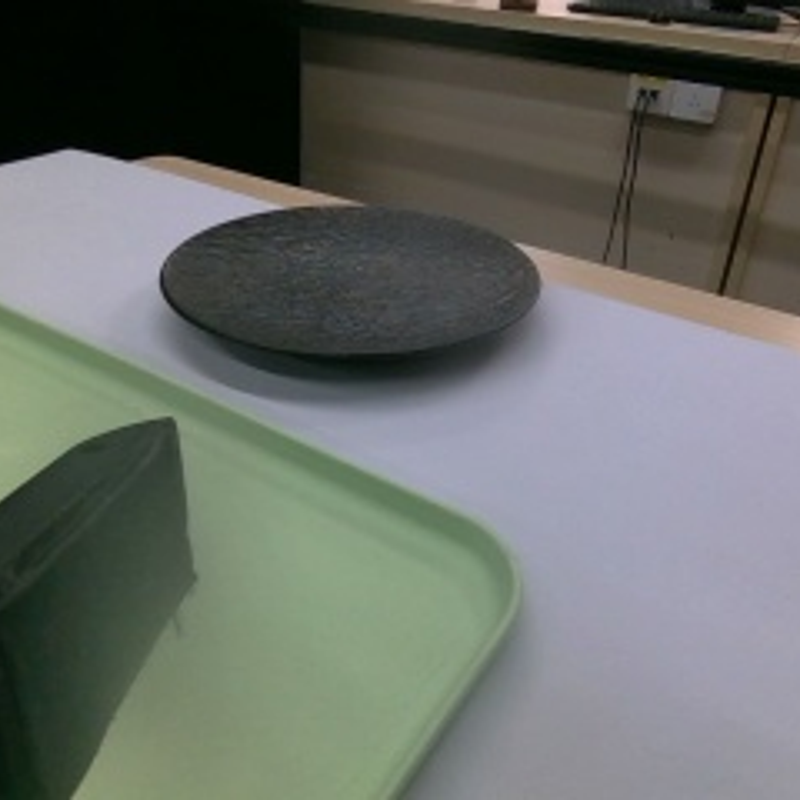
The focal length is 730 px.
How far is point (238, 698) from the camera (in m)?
0.201
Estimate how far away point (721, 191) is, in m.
1.421
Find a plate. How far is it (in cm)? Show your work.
Location: (325, 281)
Edge pixels: (161, 283), (538, 283)
Apparent size = 538 − 161 = 377 px
True size ≈ 20.2 cm
Depth = focal length × true size / apparent size = 730 × 20.2 / 377 = 39.1 cm
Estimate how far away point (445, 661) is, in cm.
21.6
